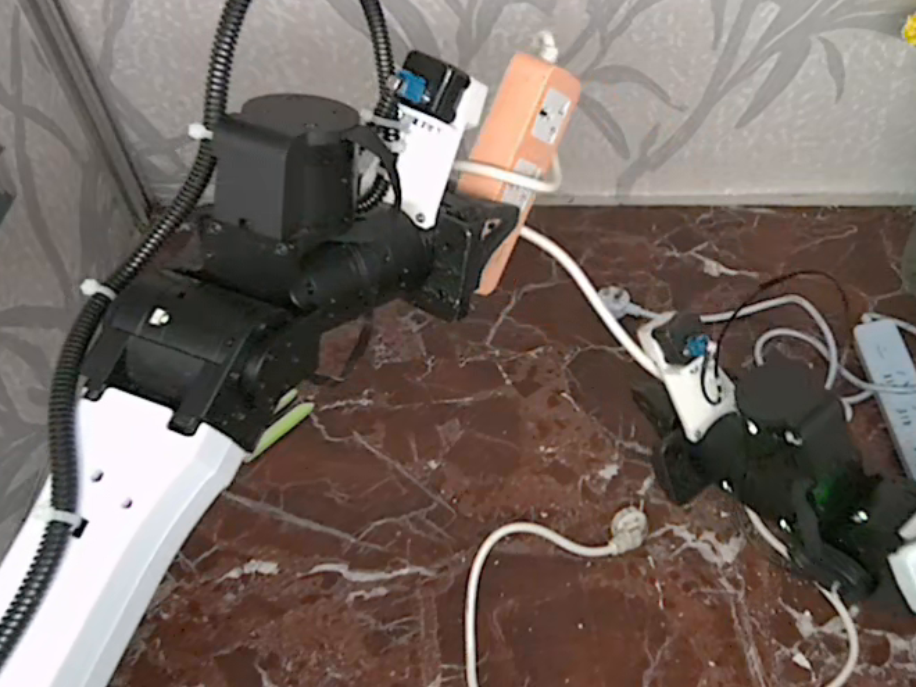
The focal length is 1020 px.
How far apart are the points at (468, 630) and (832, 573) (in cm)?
33.0
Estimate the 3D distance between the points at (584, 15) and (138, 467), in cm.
76.9
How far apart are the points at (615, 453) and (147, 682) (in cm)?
46.3
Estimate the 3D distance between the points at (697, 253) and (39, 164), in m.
0.716
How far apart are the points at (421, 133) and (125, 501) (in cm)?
24.7
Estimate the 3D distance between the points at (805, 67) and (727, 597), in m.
0.579
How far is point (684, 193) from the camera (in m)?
1.270
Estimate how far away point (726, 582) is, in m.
0.928
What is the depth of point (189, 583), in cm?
92.9
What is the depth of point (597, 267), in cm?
117.7
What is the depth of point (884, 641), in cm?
89.4
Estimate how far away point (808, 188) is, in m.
1.260
